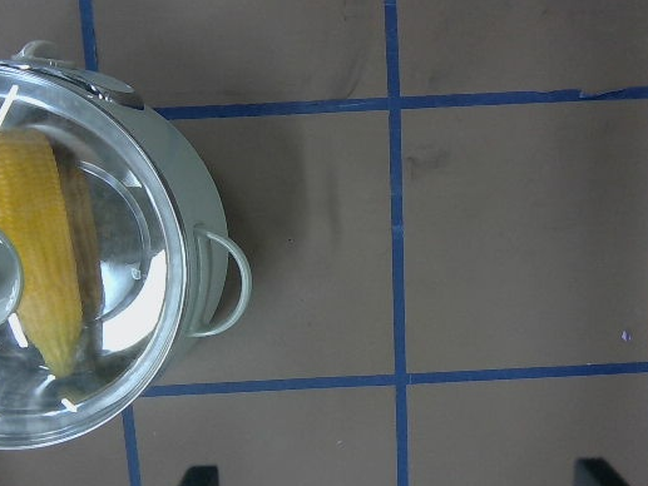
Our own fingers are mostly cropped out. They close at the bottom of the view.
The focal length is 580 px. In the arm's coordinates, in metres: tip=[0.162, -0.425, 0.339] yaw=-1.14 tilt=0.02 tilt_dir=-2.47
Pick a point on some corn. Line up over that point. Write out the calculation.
Corn: pixel (15, 164)
Spot straight below the gripper: (361, 281)
Gap right in the image ≈ -0.232 m
Gap up in the image ≈ 0.098 m
Image right, in the arm's axes = (cos(yaw), sin(yaw)) = (cos(-1.14), sin(-1.14)) = (0.418, -0.909)
Image up, in the arm's axes = (-sin(yaw), cos(yaw)) = (0.909, 0.418)
Move = gap right × image right + gap up × image up = -0.232 × (0.418, -0.909) + 0.098 × (0.909, 0.418) = (-0.008, 0.252) m
Target = tip + move = (0.162, -0.425) + (-0.008, 0.252) = (0.154, -0.173) m
Length of the move = √((-0.008)² + 0.252²) = 0.252 m
Lined up already (within 0.02 m)? 0.252 ≥ 0.02, so no
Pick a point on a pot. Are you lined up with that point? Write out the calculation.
Pot: pixel (88, 246)
Spot straight below the gripper: (361, 281)
Gap right in the image ≈ -0.200 m
Gap up in the image ≈ 0.040 m
Image right, in the arm's axes = (cos(yaw), sin(yaw)) = (cos(-1.14), sin(-1.14)) = (0.418, -0.909)
Image up, in the arm's axes = (-sin(yaw), cos(yaw)) = (0.909, 0.418)
Move = gap right × image right + gap up × image up = -0.200 × (0.418, -0.909) + 0.040 × (0.909, 0.418) = (-0.047, 0.199) m
Target = tip + move = (0.162, -0.425) + (-0.047, 0.199) = (0.115, -0.226) m
Length of the move = √((-0.047)² + 0.199²) = 0.204 m
Lined up (within 0.02 m)? 0.204 ≥ 0.02, so no
